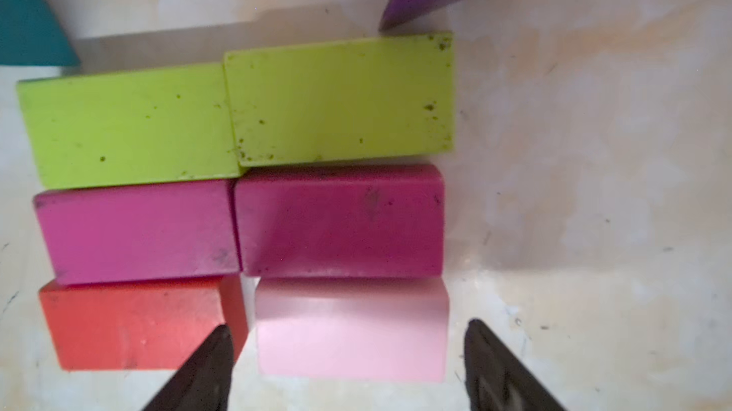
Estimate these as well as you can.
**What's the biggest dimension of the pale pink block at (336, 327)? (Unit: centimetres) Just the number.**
5.9

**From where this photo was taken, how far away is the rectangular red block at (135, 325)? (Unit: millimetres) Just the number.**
109

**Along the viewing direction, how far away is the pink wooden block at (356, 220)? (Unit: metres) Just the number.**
0.097

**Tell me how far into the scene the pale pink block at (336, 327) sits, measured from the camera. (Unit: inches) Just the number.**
4.2

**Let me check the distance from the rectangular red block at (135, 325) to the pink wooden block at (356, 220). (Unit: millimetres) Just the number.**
80

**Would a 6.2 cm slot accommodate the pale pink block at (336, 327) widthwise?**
yep

